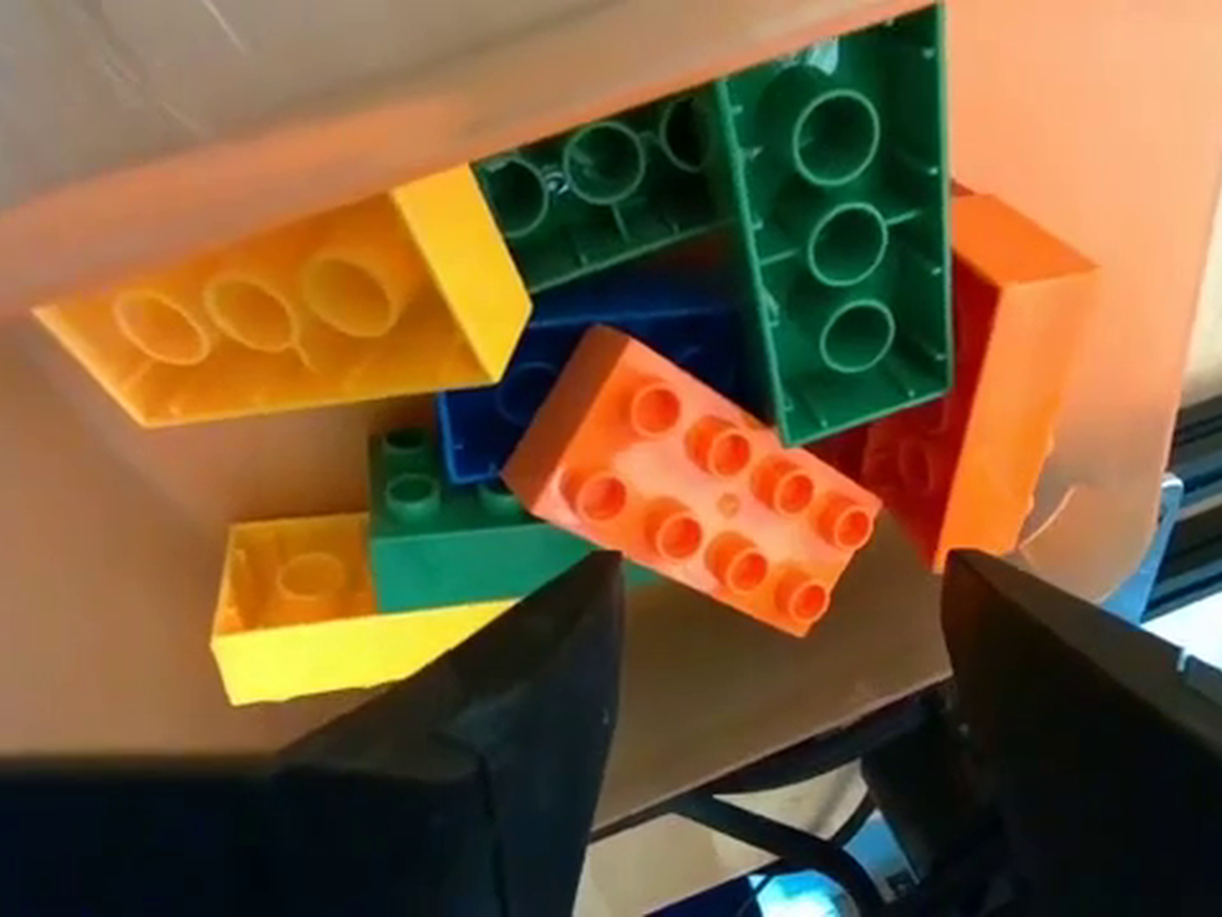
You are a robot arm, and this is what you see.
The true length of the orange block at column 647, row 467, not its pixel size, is six centimetres.
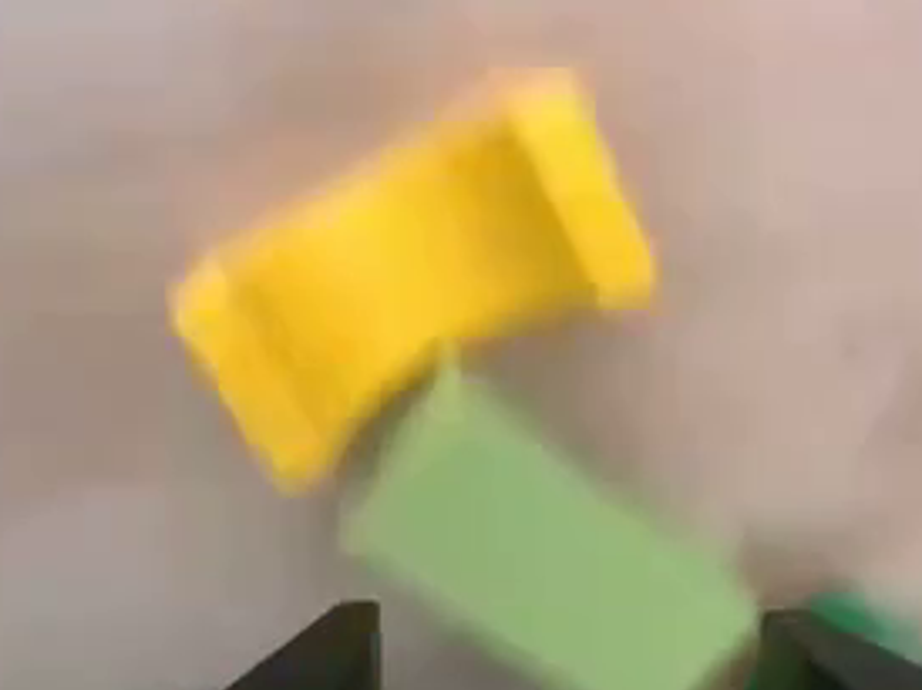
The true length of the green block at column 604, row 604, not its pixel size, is six centimetres.
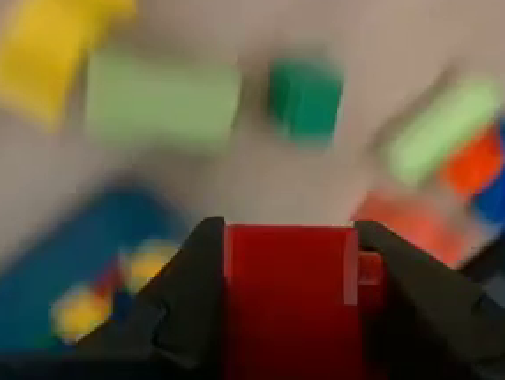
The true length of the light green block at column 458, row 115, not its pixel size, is seven centimetres.
